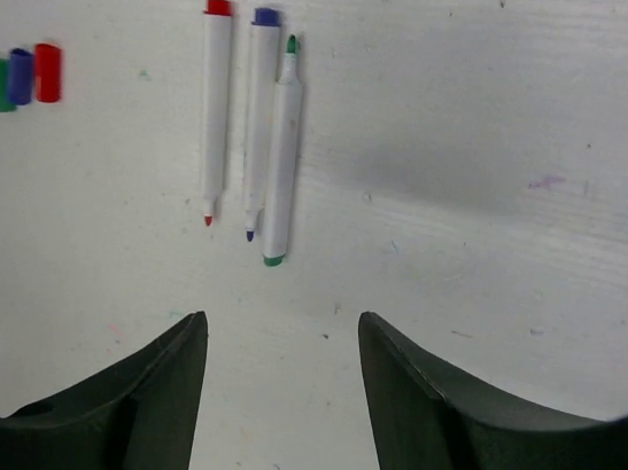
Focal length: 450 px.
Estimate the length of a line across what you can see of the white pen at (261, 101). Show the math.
Real span: about 10.8 cm
Edge pixels: (254, 233), (266, 9)
Span in pixels = sqrt((266 - 254)^2 + (233 - 9)^2) = 224 px
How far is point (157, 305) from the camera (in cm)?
29.1
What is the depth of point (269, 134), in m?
0.21
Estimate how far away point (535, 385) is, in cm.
21.7
